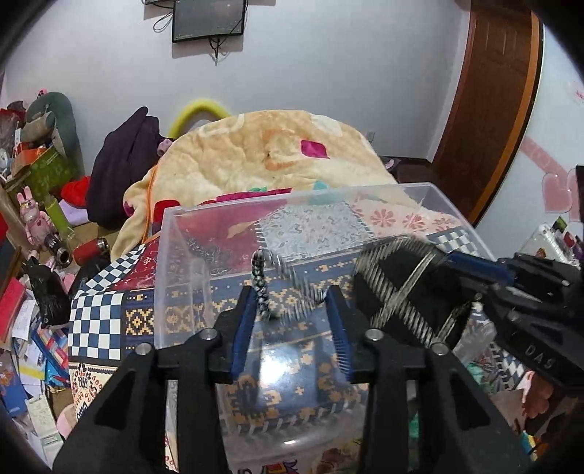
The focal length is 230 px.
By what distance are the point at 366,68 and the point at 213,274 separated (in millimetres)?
1685

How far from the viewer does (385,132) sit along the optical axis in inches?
65.09

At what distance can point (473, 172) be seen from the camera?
1.45m

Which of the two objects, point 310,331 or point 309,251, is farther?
point 309,251

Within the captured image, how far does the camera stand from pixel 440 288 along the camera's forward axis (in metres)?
0.12

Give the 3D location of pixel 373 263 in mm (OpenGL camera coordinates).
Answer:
(69, -24, -182)

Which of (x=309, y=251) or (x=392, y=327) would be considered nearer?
(x=392, y=327)

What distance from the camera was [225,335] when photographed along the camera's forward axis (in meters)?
0.08

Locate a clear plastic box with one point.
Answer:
(172, 263)

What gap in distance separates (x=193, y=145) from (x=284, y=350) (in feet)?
2.08

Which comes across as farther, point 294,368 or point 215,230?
point 215,230

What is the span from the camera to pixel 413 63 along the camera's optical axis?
3.930 feet

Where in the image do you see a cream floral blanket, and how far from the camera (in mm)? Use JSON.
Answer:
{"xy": [277, 153], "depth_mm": 592}

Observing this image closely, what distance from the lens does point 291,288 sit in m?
0.20

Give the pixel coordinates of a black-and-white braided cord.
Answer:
(398, 292)

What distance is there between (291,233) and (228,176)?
0.42m

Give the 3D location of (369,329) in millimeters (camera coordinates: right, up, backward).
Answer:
(31, -38, -80)

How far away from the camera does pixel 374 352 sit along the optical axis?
2.70 inches

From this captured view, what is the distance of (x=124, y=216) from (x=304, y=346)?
2.104 ft

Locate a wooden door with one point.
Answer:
[493,109]

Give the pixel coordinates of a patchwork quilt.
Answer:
[99,321]

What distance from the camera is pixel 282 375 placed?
0.14m
